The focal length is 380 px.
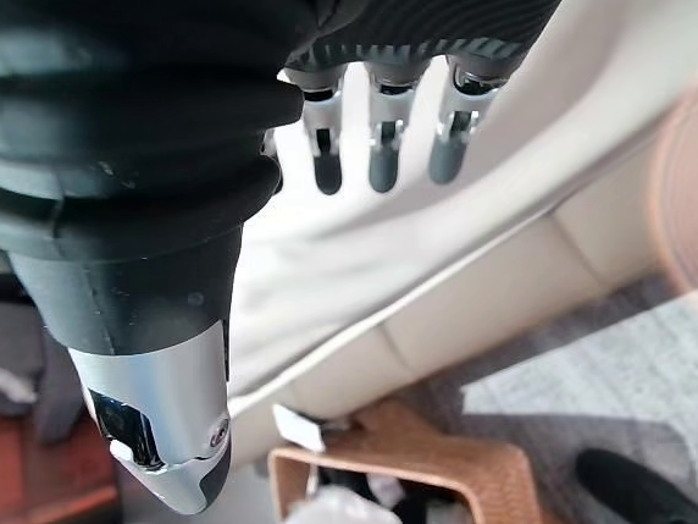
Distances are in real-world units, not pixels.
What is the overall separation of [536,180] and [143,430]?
1.000ft

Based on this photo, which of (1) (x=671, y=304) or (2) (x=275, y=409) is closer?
(1) (x=671, y=304)

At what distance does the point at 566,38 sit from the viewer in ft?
0.747

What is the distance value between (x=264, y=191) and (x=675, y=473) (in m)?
0.632

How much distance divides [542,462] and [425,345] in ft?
1.001

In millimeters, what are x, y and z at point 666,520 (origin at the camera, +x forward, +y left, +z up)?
(430, -360, -293)

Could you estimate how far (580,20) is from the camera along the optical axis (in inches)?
8.74

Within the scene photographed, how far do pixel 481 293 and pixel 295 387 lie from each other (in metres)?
0.326

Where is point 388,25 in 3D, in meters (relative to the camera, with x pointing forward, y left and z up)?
(0.089, -0.009, 0.052)

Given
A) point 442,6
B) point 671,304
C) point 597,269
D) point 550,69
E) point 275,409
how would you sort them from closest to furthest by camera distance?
1. point 442,6
2. point 550,69
3. point 597,269
4. point 671,304
5. point 275,409

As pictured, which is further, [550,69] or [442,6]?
[550,69]

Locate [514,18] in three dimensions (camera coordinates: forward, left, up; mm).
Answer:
(93, -37, 55)

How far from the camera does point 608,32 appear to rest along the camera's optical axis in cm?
22.7

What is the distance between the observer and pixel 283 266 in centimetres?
36.7

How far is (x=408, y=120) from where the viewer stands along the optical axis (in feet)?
0.502

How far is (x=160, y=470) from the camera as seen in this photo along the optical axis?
7.6 cm

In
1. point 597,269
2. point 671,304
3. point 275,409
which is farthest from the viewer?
point 275,409

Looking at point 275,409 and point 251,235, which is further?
point 275,409

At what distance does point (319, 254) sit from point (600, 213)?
231 millimetres

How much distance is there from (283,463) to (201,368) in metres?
0.648

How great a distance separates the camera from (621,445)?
50.2 centimetres

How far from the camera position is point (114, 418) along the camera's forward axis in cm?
6.7

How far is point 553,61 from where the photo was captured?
236mm
